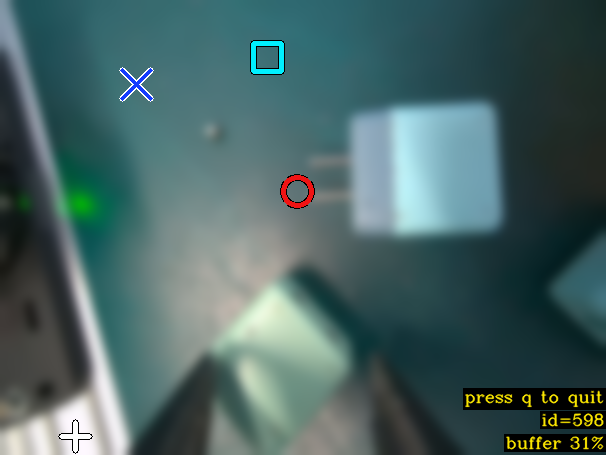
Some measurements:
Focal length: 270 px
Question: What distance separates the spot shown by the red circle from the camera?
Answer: In this image, the depth of the spot shown by the red circle is roughly 12.5 centimetres.

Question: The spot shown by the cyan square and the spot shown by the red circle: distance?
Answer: distance from the spot shown by the cyan square to the spot shown by the red circle is roughly 6.2 centimetres

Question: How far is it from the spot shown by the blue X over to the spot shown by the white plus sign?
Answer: Straight-line distance, the spot shown by the blue X to the spot shown by the white plus sign: 17.5 centimetres.

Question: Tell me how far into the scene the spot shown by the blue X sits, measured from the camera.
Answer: The estimated depth of the spot shown by the blue X from the camera is 13.9 centimetres.

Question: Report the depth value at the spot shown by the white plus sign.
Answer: The depth of the spot shown by the white plus sign is 13.7 centimetres.

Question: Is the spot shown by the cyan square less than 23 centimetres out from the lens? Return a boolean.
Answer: True

